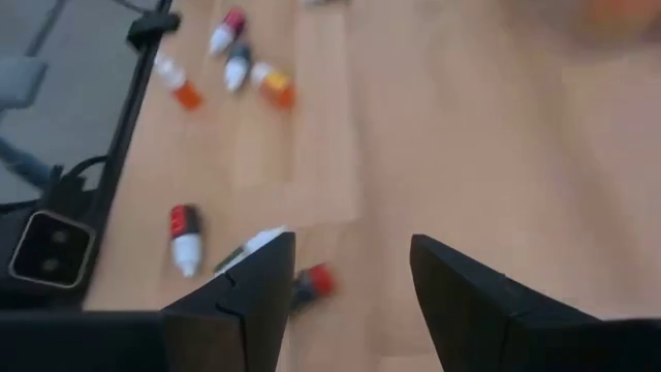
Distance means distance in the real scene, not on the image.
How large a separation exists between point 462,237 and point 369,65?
15.5 centimetres

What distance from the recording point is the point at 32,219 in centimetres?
20.5

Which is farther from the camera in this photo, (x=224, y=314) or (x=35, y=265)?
(x=35, y=265)

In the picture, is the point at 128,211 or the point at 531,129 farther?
the point at 128,211

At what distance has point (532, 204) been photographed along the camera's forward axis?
0.636ft

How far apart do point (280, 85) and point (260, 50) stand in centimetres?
7.3

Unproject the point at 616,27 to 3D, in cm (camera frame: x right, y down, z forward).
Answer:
(19.7, -10.9, 22.7)

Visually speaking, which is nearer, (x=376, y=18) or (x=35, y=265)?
(x=35, y=265)

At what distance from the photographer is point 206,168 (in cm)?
26.0

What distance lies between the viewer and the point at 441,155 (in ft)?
0.723

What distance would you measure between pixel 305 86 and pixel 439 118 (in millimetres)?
111

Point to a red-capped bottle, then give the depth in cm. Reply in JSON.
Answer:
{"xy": [309, 279], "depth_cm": 19.1}

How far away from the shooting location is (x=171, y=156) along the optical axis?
27.4 cm

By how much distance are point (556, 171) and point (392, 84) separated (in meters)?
0.125

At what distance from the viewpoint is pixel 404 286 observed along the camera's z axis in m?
0.189

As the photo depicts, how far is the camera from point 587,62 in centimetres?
22.7

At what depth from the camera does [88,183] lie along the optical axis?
0.268m

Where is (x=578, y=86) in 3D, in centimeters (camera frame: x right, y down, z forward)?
(16.7, -6.8, 22.1)
